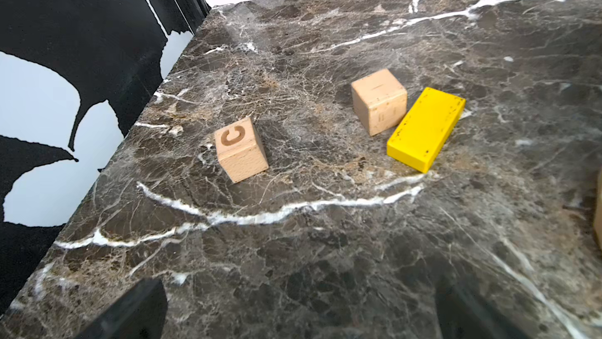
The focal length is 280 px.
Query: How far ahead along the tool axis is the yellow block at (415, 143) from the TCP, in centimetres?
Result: approx. 9.6 cm
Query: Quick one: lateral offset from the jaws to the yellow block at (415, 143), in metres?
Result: right by 0.076 m
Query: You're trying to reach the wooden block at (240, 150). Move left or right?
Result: left
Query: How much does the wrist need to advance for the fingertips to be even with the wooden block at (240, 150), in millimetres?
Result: approx. 106 mm
